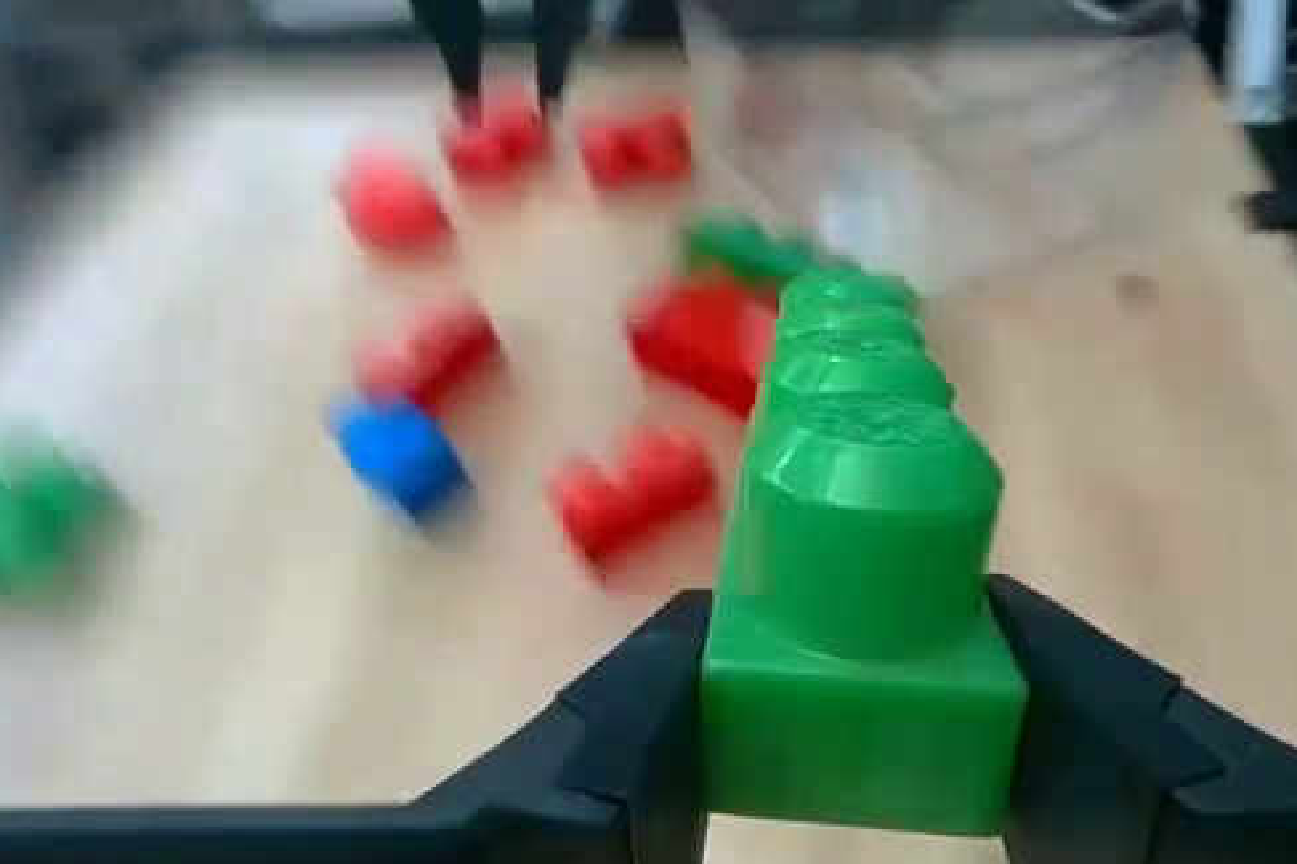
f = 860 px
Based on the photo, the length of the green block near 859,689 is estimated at 4.5 cm.
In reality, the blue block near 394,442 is 3.6 cm wide.
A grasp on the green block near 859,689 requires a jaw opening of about 2.9 cm.
